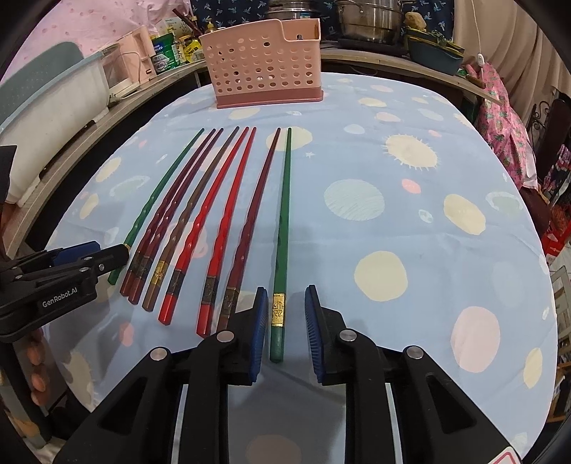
For this image, determine the depth of the spot at column 441, row 159.
19 cm

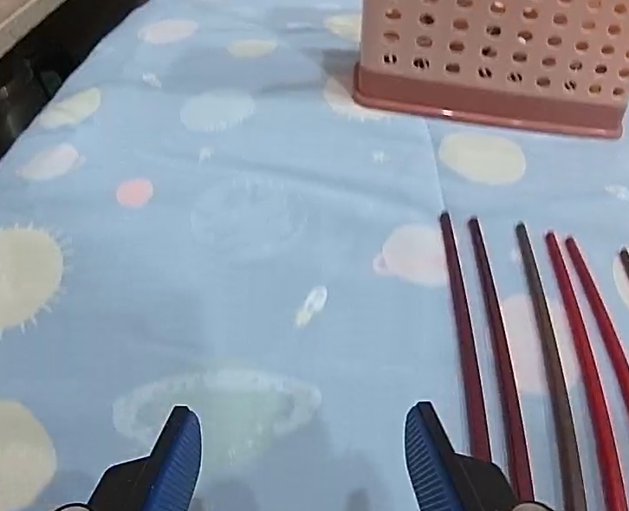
For this image, determine the depth of the spot at column 256, row 81.
33 cm

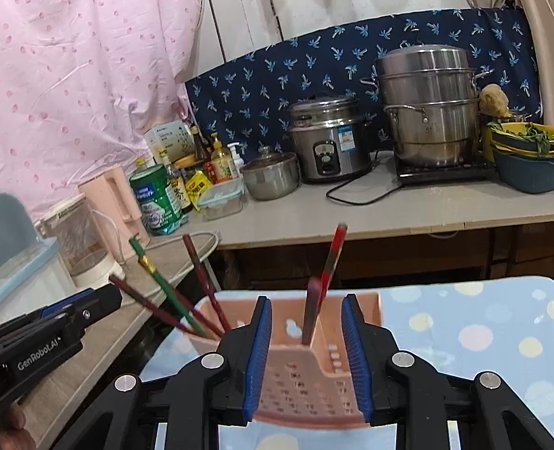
For this image, determine the depth of the spot at column 302, row 209.
77 cm

